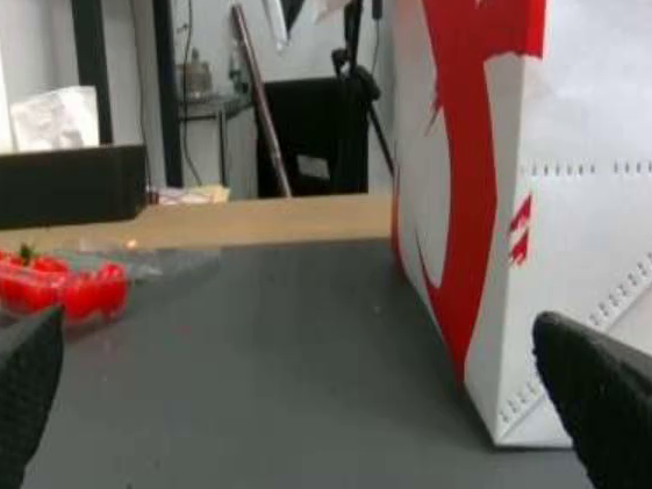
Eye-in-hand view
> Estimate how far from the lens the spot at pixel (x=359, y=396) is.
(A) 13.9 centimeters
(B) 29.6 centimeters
(B) 29.6 centimeters
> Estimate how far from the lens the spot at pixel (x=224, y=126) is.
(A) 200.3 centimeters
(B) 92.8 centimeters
(A) 200.3 centimeters
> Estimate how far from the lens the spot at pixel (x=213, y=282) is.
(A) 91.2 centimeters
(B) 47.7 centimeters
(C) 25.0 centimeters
(B) 47.7 centimeters
